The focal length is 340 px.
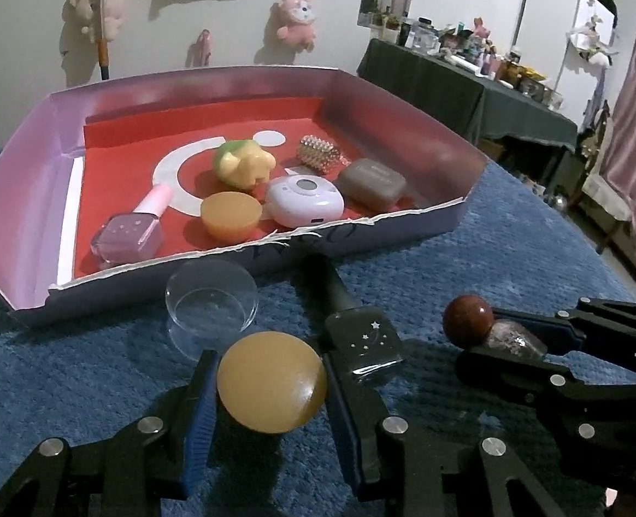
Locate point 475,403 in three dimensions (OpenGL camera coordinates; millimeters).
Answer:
(85, -73, -152)

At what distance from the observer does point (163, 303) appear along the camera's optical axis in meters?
0.16

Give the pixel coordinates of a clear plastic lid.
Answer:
[212, 303]

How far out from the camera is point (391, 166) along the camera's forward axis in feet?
1.05

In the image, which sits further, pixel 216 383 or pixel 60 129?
pixel 60 129

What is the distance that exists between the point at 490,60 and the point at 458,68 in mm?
426

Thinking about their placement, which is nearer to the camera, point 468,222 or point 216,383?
point 216,383

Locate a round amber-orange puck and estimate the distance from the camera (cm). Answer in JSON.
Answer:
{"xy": [272, 389], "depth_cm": 10.4}

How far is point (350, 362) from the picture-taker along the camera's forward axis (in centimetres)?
13.7

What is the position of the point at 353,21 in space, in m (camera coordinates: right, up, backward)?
(0.204, 1.083, -1.266)

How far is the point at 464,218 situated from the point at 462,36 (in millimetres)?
1708

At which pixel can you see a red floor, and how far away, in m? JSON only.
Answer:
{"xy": [123, 163], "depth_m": 0.251}

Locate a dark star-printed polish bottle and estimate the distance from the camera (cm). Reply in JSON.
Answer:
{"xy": [364, 347], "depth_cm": 14.3}

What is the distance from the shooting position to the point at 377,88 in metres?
0.31

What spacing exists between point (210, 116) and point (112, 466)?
321 millimetres

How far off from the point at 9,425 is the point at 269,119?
0.35 meters

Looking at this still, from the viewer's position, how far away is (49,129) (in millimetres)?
217

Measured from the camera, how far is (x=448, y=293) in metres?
0.21

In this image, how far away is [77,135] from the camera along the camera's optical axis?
0.820 ft

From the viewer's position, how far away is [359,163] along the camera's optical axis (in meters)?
0.27

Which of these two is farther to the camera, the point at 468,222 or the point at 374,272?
the point at 468,222
